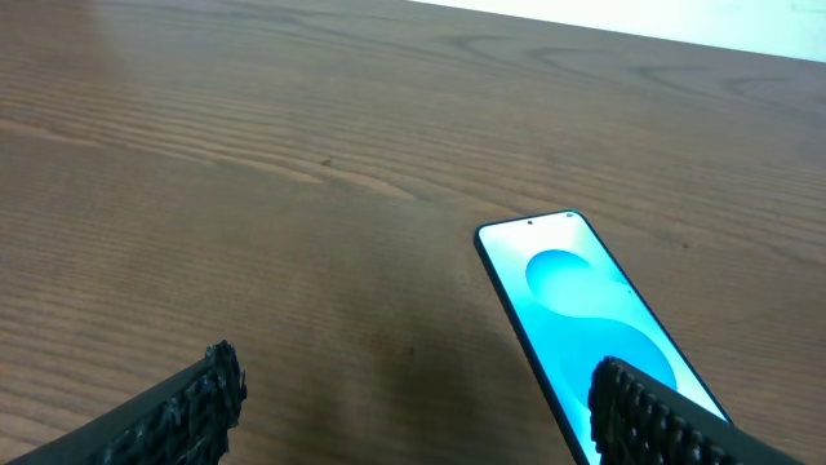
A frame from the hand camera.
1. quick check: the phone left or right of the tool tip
Right, that's it.
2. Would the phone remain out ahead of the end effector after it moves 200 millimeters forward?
no
